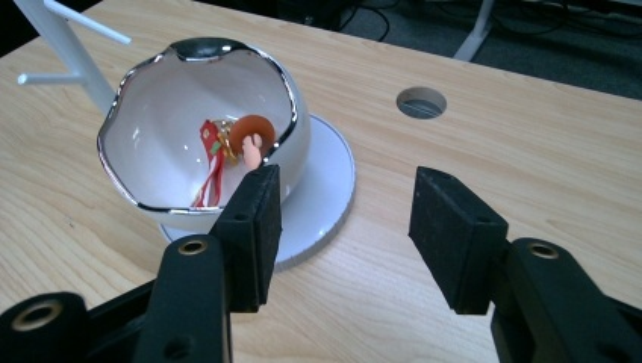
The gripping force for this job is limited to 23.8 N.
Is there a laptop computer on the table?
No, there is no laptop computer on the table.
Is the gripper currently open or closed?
The gripper is open.
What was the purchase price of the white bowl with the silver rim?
The photo cannot show its price.
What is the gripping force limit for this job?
23.8 N.
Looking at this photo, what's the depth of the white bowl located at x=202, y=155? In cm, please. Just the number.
27.6
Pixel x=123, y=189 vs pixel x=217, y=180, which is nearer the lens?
pixel x=123, y=189
